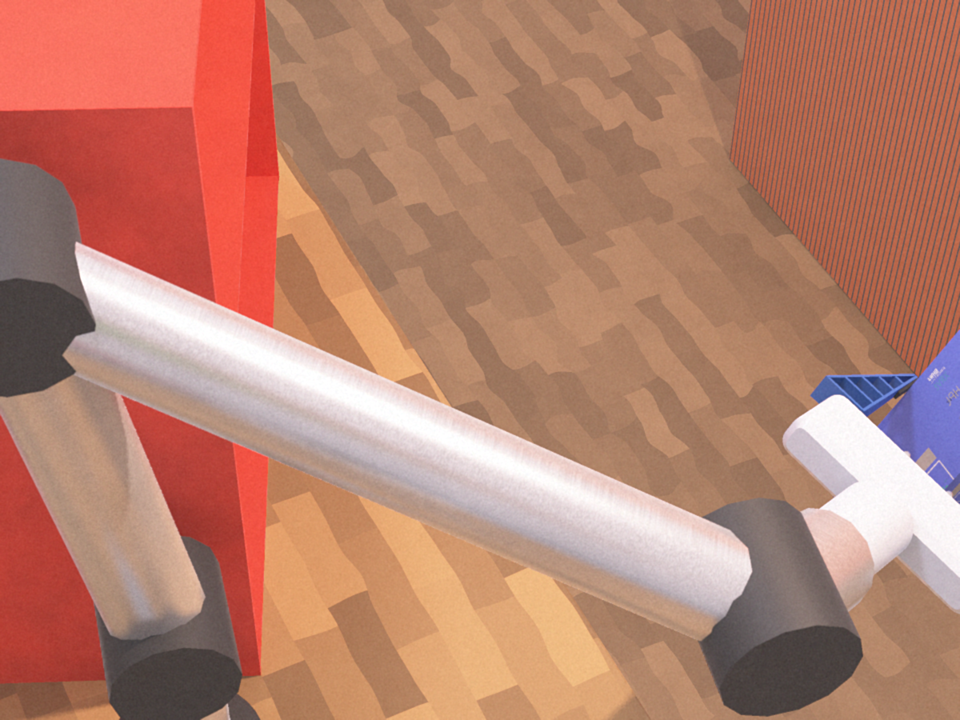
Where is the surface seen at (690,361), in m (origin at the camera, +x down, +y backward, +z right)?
(0.002, -2.751, 0.292)

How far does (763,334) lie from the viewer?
278.8 cm

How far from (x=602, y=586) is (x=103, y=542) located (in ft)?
0.892

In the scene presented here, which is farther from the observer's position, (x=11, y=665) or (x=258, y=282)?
(x=258, y=282)

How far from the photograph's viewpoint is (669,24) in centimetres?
327.3

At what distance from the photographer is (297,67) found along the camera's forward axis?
3.184 metres

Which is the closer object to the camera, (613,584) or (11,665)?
(613,584)

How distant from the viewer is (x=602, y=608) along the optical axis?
246.1cm

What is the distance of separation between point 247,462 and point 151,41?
0.511 meters

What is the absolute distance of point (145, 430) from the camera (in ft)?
3.806

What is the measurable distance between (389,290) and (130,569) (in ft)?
5.813

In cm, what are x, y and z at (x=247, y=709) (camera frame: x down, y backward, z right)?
(22.8, -129.0, -15.1)

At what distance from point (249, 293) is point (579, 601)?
99.4cm

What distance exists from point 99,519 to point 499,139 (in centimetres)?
207.9

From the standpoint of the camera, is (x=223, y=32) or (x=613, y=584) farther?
(x=223, y=32)

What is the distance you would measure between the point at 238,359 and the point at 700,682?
1542 millimetres

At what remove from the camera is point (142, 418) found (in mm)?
1153

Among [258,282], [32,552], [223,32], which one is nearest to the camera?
[32,552]

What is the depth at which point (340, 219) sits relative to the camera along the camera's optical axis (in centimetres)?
294.0

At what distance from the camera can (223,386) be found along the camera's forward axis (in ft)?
3.097

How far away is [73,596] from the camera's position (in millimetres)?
1275

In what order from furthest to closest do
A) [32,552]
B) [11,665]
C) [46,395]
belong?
1. [11,665]
2. [32,552]
3. [46,395]

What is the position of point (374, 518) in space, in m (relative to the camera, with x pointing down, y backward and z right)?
(0.116, -1.443, -0.077)
